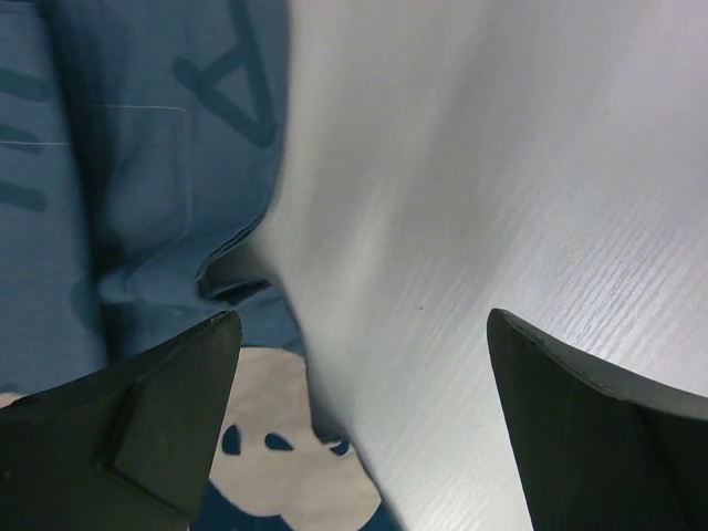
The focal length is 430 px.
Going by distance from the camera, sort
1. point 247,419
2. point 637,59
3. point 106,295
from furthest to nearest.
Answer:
point 247,419, point 106,295, point 637,59

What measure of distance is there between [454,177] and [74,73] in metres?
0.184

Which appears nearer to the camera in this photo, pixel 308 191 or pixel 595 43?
pixel 595 43

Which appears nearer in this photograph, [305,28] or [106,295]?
[305,28]

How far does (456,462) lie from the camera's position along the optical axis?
0.214 meters

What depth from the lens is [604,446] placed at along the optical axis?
3.02 inches

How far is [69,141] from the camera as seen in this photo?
189mm

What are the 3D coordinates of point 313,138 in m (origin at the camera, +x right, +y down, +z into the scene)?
(-0.020, -0.056, 0.190)

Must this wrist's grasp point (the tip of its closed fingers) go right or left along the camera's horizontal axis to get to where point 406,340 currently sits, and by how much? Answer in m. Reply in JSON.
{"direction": "right", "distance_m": 0.021}

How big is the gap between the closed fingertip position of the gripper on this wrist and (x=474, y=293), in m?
0.064

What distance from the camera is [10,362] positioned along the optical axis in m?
0.214

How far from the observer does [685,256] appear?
0.541 ft

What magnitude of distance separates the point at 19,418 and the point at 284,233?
0.150 metres

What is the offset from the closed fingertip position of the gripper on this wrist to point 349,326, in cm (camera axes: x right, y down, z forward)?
(-0.6, 1.0, 5.9)

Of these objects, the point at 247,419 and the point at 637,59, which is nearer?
the point at 637,59

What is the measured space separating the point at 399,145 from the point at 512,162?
0.046m

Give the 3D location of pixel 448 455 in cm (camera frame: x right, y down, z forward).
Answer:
(4.4, 9.4, 21.4)

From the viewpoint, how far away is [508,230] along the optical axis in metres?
0.179

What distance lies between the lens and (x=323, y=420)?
0.747ft

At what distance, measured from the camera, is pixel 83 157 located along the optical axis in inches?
8.43

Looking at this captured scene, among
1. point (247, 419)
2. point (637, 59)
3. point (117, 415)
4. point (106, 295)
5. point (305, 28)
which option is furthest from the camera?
point (247, 419)

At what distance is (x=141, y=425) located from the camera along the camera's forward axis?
8.5cm

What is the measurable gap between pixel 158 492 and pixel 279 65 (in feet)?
0.535

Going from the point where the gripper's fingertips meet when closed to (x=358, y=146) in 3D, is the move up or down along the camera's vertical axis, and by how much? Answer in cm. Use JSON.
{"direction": "up", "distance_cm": 7.0}

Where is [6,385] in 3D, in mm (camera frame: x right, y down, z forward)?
(-180, 61, 217)

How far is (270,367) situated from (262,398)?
0.80 inches

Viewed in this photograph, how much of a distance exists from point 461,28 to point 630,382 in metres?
0.140
